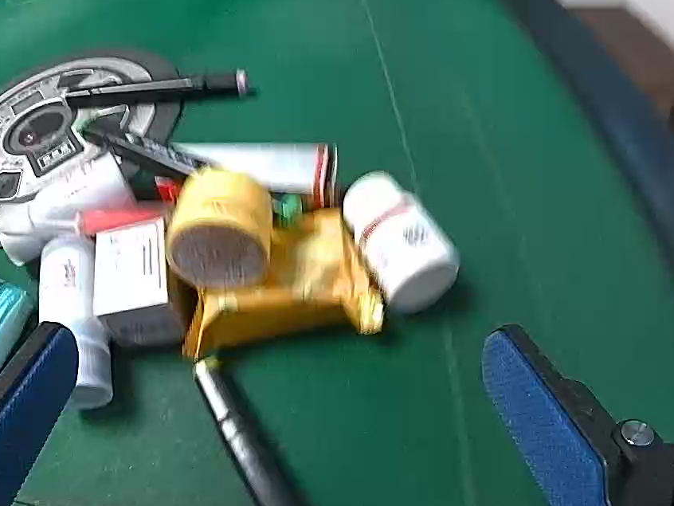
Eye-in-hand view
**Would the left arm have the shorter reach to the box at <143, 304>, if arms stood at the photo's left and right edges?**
Yes

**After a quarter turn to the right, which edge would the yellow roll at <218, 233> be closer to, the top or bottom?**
Top

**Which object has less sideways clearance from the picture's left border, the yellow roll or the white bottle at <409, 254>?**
The yellow roll

